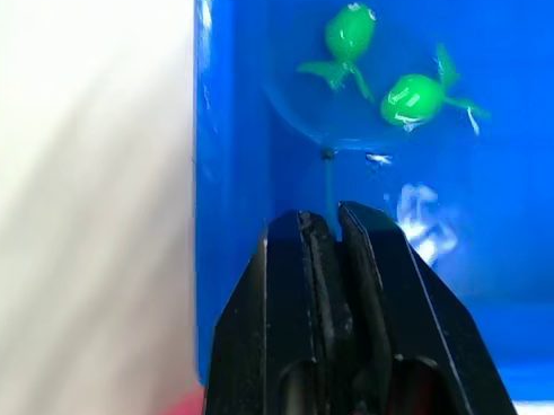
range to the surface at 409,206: 18 cm
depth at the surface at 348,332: 6 cm
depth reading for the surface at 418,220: 18 cm
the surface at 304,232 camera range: 8 cm
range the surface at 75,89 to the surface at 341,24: 15 cm
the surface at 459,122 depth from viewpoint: 17 cm
